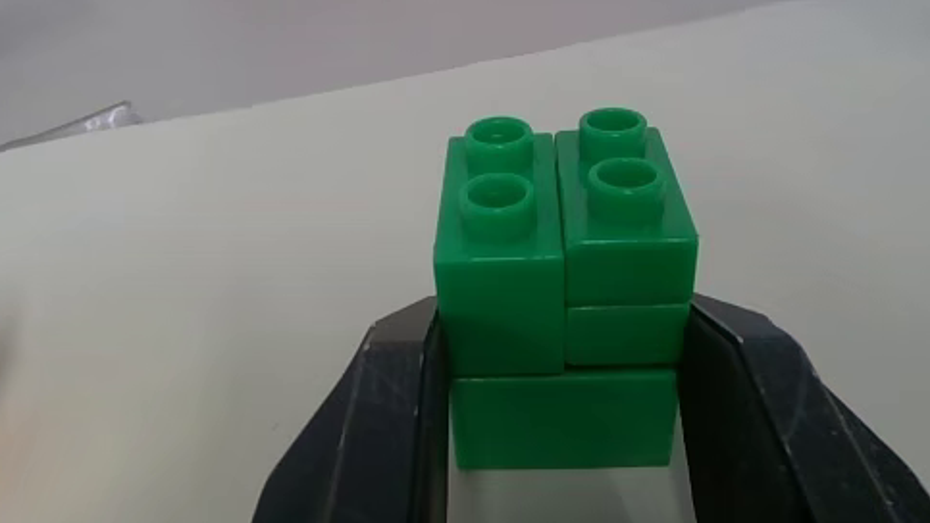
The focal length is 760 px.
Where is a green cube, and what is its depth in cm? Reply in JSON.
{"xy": [501, 237], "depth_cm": 8.9}
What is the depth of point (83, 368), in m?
0.133
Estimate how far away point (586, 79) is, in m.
0.213
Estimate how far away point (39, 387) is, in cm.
13.0
